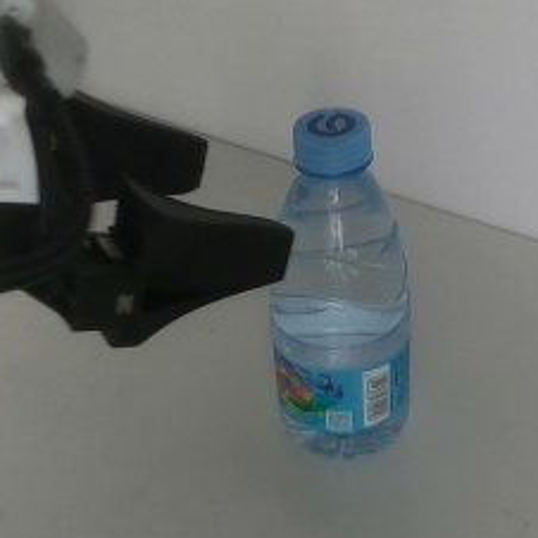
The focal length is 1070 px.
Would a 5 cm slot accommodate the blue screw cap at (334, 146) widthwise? yes
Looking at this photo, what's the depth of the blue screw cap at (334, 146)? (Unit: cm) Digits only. 42.5
